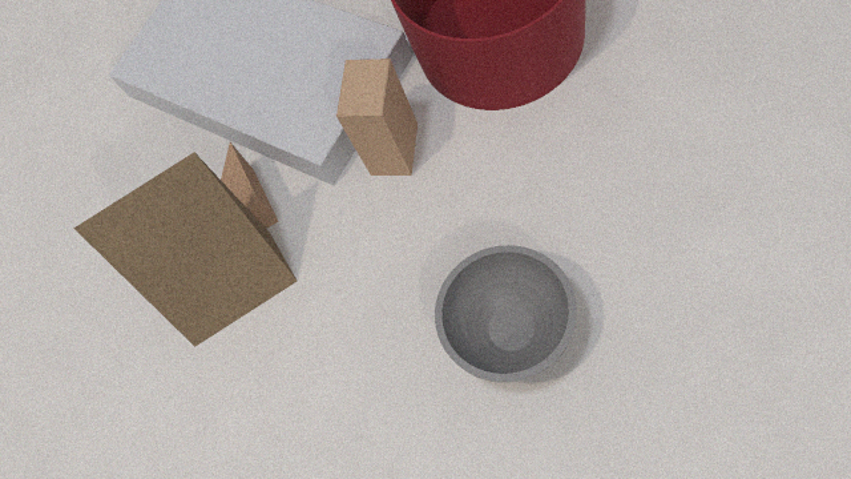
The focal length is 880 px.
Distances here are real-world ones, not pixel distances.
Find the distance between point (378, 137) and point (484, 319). 5.5 in
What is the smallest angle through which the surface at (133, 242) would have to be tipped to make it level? 70 deg
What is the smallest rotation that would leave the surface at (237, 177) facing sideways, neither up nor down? 36 deg
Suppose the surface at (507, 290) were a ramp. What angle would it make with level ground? 42 deg
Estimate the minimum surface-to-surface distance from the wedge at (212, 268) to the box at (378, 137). 3.3 in
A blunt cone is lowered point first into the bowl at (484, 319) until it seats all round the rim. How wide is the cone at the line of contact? 3.1 in
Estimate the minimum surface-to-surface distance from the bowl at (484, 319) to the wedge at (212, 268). 4.7 in
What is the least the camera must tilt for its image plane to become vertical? 64 deg
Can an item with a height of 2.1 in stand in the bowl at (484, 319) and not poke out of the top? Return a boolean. false
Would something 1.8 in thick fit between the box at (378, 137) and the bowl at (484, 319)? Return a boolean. true
